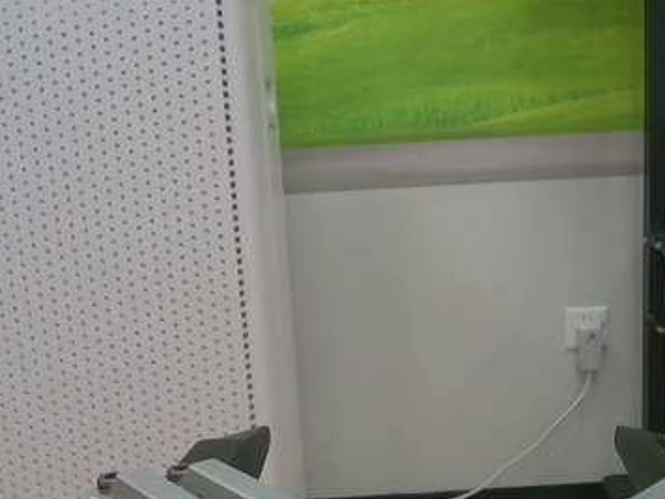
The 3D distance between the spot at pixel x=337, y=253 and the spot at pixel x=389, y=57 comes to 0.39 m.
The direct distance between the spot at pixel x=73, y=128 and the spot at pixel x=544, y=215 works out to 0.87 m.
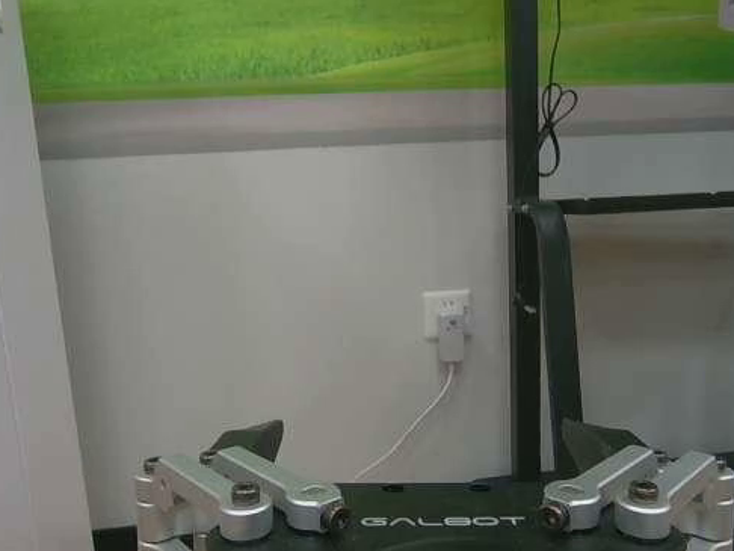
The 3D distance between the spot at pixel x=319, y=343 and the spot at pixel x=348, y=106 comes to 0.40 m.
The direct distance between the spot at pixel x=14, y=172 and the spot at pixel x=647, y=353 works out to 1.05 m.
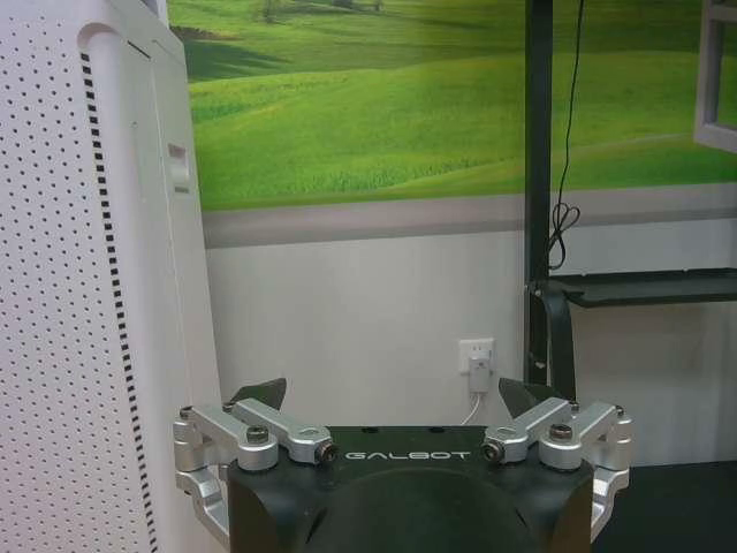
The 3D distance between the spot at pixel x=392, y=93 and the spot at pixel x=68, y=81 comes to 0.65 m.
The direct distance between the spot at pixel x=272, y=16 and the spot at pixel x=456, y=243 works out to 0.64 m.
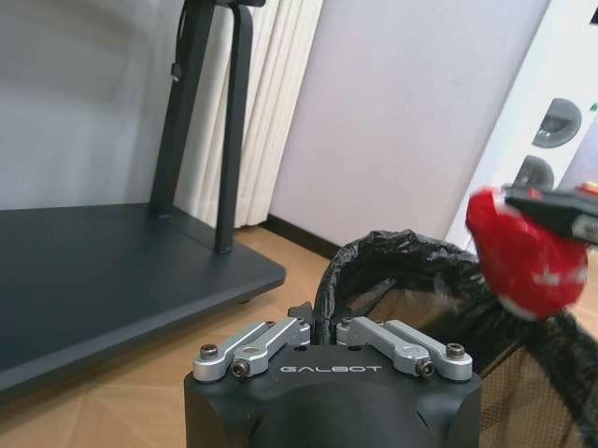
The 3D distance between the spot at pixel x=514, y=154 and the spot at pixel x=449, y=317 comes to 0.85 m.
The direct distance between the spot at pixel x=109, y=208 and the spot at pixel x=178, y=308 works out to 0.41 m.
